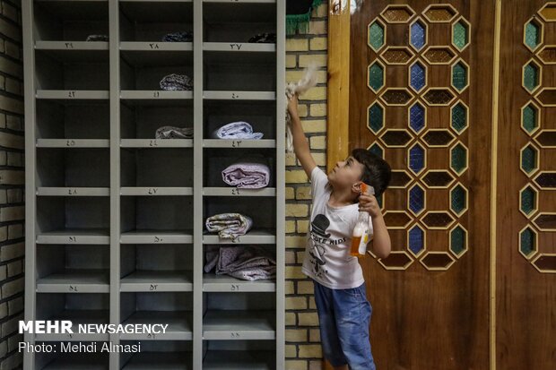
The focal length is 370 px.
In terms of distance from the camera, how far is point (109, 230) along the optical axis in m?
2.08

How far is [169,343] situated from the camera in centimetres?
236

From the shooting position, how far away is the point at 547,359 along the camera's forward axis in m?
2.36

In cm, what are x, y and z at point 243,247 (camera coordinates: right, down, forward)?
(-20, 37, 219)

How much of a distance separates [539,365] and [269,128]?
2.29 metres

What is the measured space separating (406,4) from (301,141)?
1.16 meters

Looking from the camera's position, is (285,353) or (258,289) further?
(285,353)

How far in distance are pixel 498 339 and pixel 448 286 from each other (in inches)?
18.3

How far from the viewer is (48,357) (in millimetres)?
2154

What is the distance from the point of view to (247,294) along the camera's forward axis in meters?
2.38

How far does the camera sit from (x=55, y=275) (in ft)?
7.07

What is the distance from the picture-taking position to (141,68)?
2.34 m

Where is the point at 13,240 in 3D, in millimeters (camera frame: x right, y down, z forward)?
(-1507, 316, 2111)

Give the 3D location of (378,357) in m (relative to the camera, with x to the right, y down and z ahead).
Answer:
(0.64, 1.10, 2.37)

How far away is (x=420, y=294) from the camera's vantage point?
235cm

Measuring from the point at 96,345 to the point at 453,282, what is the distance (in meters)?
2.22

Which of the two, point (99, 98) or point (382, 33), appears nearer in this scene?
point (99, 98)

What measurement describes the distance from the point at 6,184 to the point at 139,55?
1026 mm

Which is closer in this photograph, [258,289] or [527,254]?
[258,289]

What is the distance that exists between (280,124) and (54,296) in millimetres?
1686

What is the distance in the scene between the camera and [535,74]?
2340 millimetres
